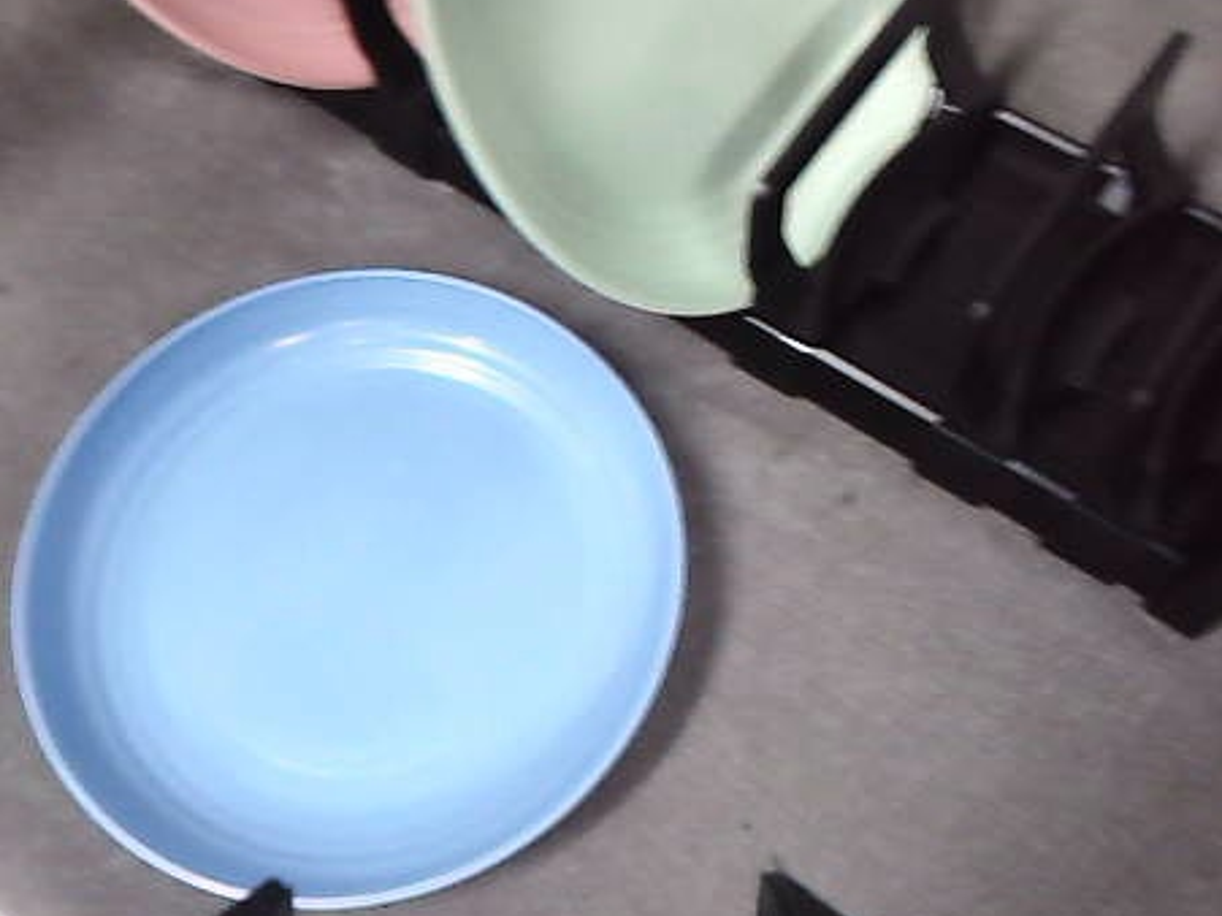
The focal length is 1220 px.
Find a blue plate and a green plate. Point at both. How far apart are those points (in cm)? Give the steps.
Blue plate: pixel (348, 573), depth ≈ 38.1 cm
Green plate: pixel (624, 112), depth ≈ 35.7 cm
Difference in the image plane ≈ 15.7 cm
Depth difference = 38.1 - 35.7 = 2.4 cm
Straight-line distance = √(difference in the image plane² + depth difference²) = √(15.7² + 2.4²) = 15.9 cm
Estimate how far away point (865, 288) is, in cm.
37.9
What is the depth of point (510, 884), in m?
0.35
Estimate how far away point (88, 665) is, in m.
0.37
